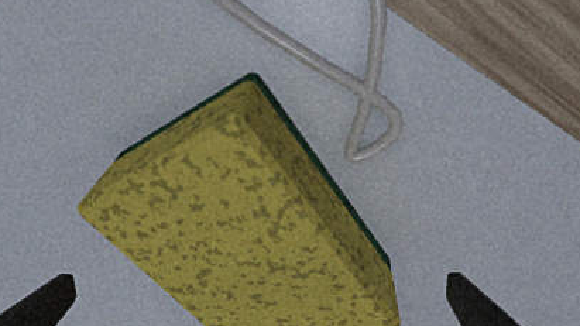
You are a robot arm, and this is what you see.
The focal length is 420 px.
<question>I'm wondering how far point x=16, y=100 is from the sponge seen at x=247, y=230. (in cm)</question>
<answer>8.7 centimeters</answer>
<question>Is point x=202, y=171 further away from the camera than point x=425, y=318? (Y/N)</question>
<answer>N</answer>
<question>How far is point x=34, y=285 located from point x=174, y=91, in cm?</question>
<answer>12.1 centimeters</answer>
